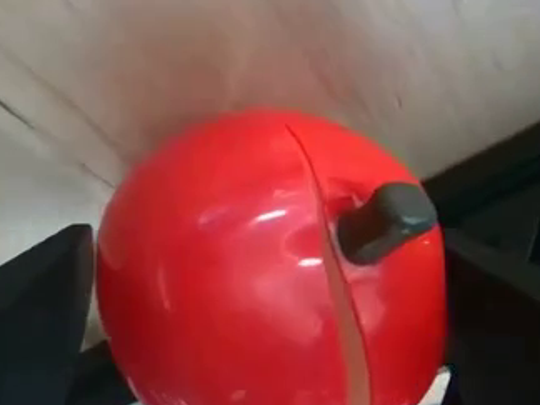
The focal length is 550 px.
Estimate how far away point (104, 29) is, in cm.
8.7
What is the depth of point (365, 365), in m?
0.078
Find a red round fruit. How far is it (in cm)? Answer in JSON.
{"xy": [267, 280], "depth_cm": 7.7}
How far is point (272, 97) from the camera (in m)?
0.103
